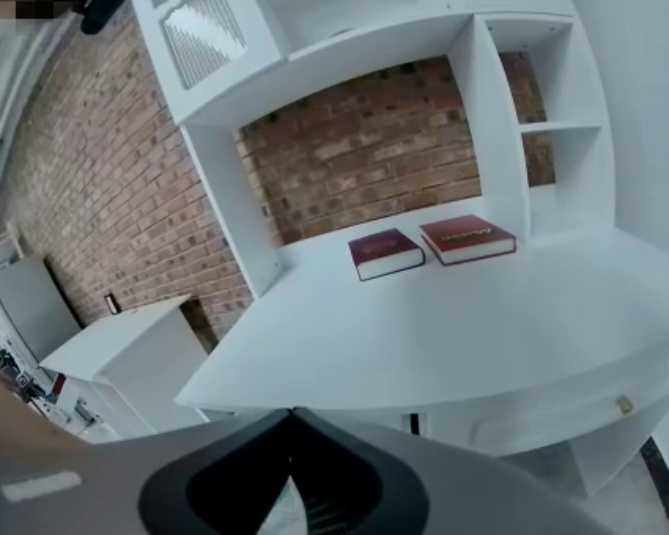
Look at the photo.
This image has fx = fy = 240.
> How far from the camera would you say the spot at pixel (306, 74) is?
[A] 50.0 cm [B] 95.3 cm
A
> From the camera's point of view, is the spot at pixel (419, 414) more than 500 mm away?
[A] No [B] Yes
A
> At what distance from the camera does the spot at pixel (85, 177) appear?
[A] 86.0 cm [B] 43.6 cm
A
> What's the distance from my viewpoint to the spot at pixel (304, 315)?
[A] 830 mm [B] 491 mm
B
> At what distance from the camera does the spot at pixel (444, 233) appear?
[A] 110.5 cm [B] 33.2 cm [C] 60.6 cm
C
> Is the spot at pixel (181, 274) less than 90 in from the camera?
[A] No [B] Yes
B
